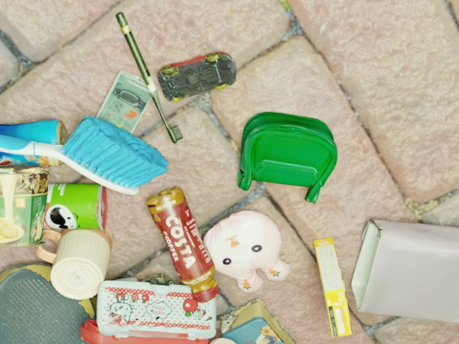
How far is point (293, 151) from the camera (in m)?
0.943
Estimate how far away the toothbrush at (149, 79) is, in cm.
92.9
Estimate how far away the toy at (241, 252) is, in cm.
108.0
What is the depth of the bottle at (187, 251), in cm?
103.8
